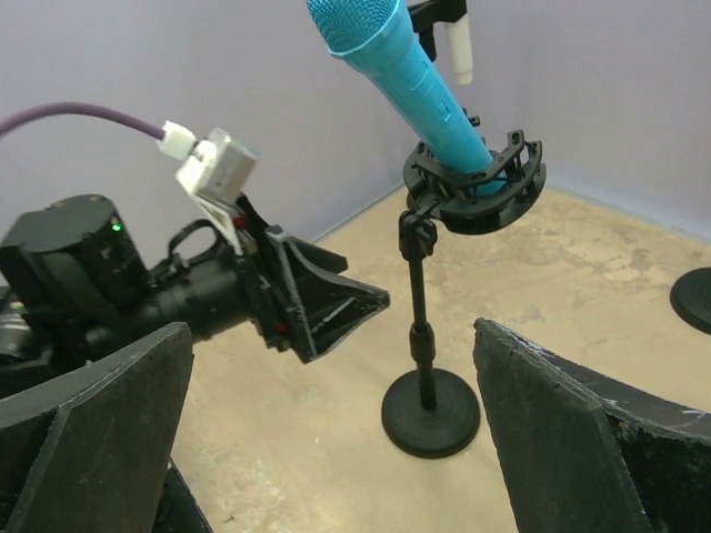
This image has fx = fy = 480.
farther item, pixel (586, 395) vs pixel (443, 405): Pixel (443, 405)
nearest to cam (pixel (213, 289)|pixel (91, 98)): Pixel (213, 289)
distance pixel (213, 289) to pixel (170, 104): 41.5 centimetres
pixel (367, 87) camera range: 83.4 centimetres
